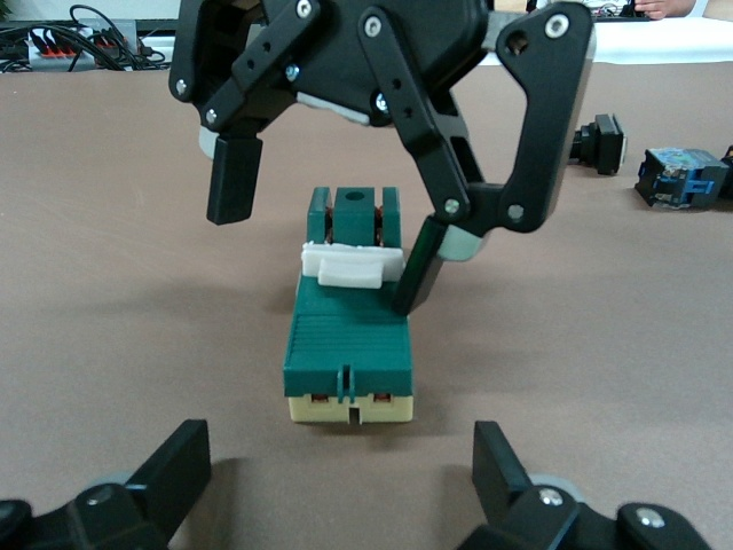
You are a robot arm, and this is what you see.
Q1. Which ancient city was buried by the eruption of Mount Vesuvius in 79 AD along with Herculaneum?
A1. Pompeii

Q2. What's farther from the viewpoint: the surface at (131, 125) or the surface at (253, 21)? Tell me briefly.
A2. The surface at (131, 125), by depth.

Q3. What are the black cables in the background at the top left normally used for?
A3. Carrying power or data

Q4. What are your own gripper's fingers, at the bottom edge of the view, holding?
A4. Nothing

Q5. How far back from the lens is the white lever near (353, 264)? Tell me briefly.
A5. 16.5 cm from the camera.

Q6. Tell me how far it is between the surface at (187, 411) and the white lever near (353, 264). Tell me briefly.
A6. That's roughly 8.4 cm.

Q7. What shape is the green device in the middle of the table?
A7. It is a roughly rectangular block, longer than it is wide.

Q8. How far does the surface at (186, 79) lie from the point of view of this shot? Tell me briefly.
A8. Roughly 17.6 cm from the viewpoint.

